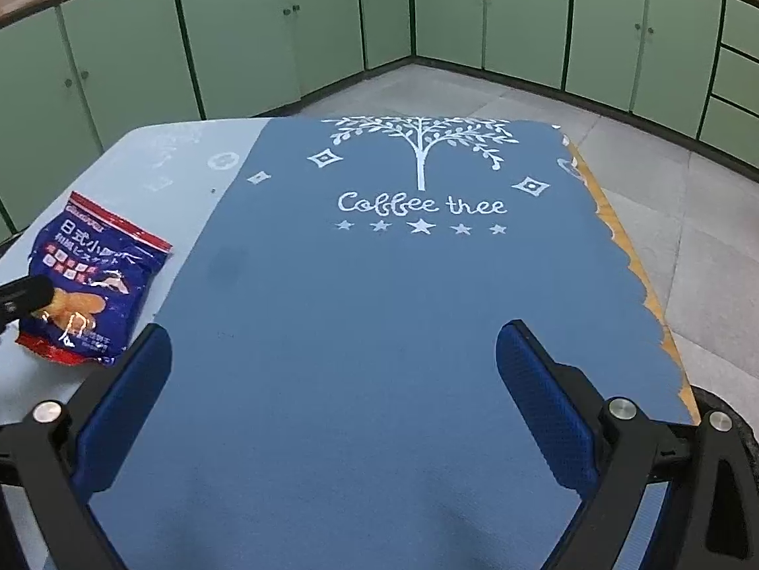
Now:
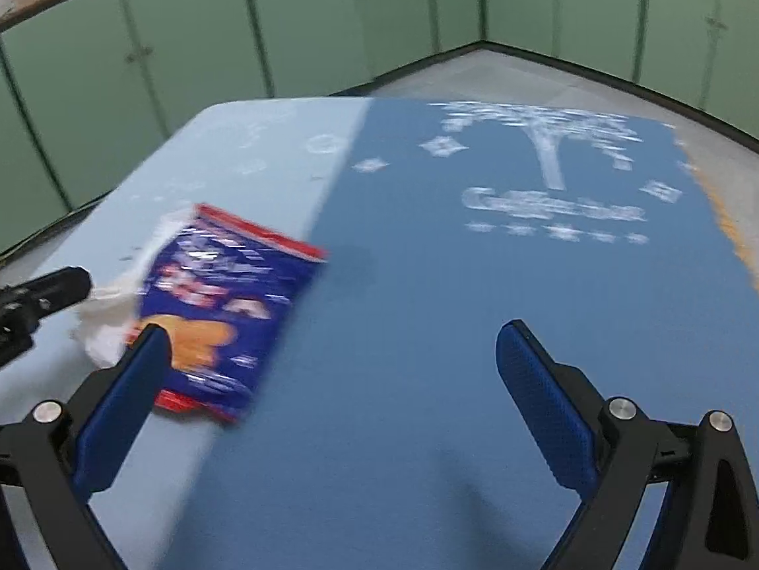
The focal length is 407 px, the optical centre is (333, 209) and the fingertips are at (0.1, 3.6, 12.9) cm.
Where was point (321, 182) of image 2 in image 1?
[218, 195]
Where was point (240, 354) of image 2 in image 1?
[114, 321]
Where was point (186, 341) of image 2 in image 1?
[69, 310]
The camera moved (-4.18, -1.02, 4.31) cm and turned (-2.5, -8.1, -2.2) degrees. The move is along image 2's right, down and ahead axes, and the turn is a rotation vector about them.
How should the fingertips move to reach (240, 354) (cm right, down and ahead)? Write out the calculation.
In image 1: (114, 321)
Lens distortion: too large to triangulate
Depth by eye ≈ 18.3 cm
Right of the camera ≈ -4.5 cm
Down from the camera ≈ 7.0 cm
Offset = (right, down, depth) - fingertips = (-4.5, 7.0, 18.3) - (0.1, 3.6, 12.9) = (-4.6, 3.4, 5.4) cm
Would the fingertips close on that exact spot? no
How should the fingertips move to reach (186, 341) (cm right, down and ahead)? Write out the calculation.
In image 1: (69, 310)
Lens distortion: too large to triangulate
Depth by eye ≈ 18.3 cm
Right of the camera ≈ -7.3 cm
Down from the camera ≈ 6.5 cm
Offset = (right, down, depth) - fingertips = (-7.3, 6.5, 18.3) - (0.1, 3.6, 12.9) = (-7.4, 2.9, 5.4) cm
Would the fingertips close on that exact spot? no
